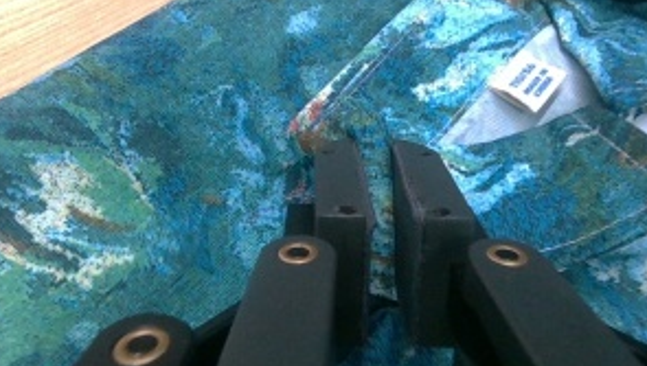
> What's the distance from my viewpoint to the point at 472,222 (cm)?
Approx. 7.7 cm.
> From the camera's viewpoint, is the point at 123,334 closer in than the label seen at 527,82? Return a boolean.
True
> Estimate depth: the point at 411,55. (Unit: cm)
Approx. 11.9 cm.
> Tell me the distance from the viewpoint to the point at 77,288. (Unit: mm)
Approx. 99 mm.
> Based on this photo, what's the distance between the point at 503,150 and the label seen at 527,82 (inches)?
Approx. 0.9 in.
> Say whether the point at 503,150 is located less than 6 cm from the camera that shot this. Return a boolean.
False
